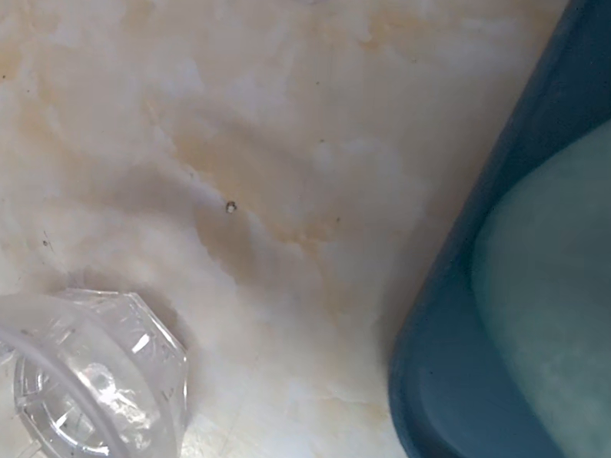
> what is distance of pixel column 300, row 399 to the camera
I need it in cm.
17.0
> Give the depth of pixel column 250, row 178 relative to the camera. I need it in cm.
16.7
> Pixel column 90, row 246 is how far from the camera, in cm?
16.5
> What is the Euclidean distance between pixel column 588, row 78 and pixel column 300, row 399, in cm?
10.8
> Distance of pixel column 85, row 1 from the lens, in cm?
16.2
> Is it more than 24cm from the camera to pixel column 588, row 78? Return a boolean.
false
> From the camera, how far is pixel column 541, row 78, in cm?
16.2
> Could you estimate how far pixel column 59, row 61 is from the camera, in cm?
16.2
